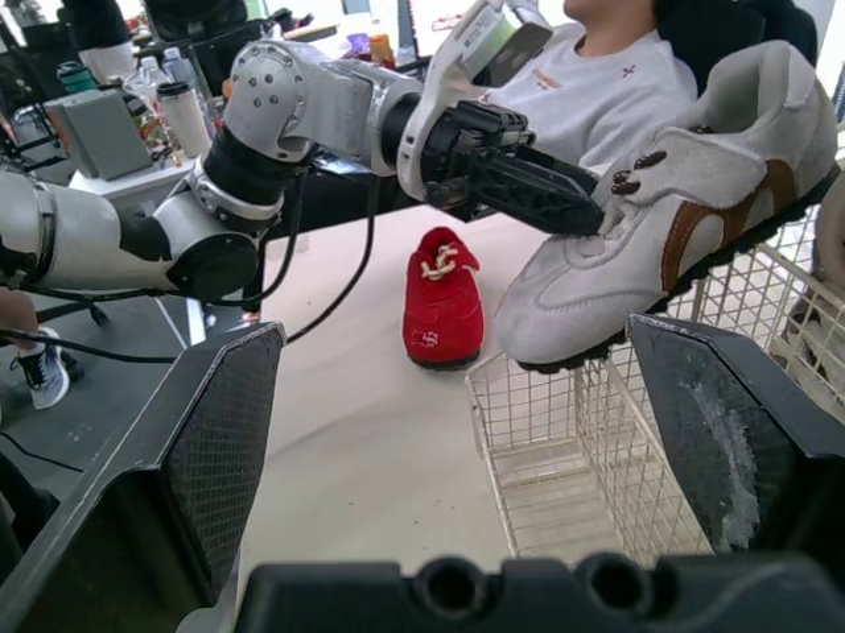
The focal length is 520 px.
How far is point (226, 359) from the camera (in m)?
0.076
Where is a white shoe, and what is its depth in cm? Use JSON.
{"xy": [705, 191], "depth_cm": 19.2}
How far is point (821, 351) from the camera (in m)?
0.205
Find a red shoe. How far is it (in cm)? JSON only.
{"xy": [444, 315], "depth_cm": 44.7}
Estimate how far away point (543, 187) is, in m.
0.244
